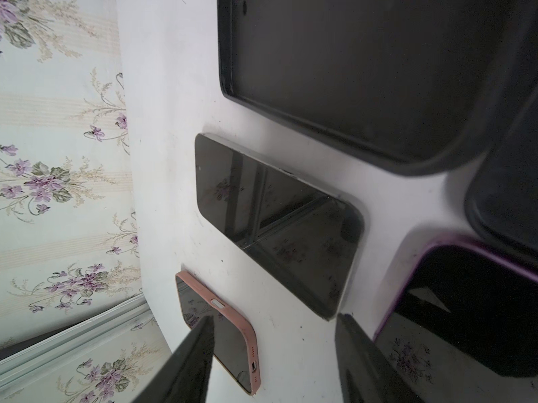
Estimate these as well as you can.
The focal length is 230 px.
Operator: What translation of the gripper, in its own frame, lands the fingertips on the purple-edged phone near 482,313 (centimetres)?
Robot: 6.8 cm right / 2.2 cm up / 1.2 cm back.
